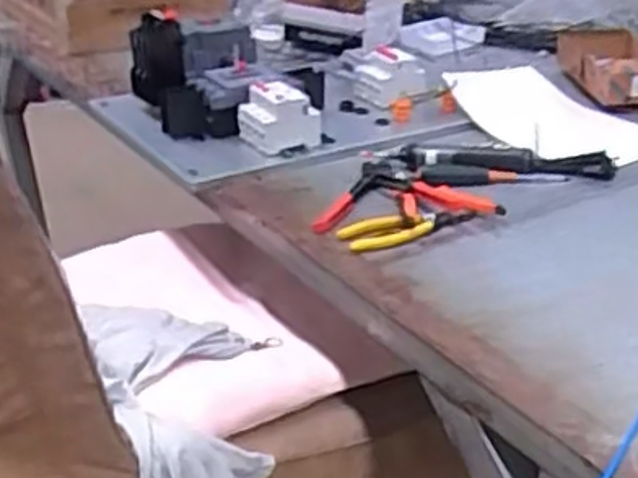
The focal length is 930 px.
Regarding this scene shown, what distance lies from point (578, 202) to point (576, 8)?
2.312 feet

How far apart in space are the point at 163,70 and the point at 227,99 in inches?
4.91

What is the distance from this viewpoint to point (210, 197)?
1.078 meters

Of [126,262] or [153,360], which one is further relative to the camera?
[126,262]

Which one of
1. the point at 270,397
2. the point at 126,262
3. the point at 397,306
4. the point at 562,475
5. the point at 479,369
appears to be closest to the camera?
the point at 562,475

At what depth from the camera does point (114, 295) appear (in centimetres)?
117.6

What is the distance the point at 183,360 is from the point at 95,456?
0.515 feet

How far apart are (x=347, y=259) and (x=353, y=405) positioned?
18.0 cm

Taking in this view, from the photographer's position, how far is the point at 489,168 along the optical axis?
1091 mm

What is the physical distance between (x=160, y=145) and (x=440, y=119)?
0.359 metres

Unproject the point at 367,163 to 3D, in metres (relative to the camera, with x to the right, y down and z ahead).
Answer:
(0.059, -0.090, 1.117)

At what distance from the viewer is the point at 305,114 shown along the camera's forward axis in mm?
1127

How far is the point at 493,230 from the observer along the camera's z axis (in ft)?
3.211

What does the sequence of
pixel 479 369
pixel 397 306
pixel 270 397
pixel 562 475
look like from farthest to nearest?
pixel 270 397 > pixel 397 306 > pixel 479 369 > pixel 562 475

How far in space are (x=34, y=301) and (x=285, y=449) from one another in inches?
12.93

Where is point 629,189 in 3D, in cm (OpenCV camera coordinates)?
(37.2, -6.0, 108.1)

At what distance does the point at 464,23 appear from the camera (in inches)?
62.91

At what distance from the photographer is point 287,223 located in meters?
0.980

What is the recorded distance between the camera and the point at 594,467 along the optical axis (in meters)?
0.655

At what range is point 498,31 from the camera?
1636 millimetres

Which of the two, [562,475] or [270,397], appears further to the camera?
[270,397]

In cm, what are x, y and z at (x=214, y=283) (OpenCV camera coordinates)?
(-12.5, 5.5, 115.6)

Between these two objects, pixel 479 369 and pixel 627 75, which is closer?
pixel 479 369
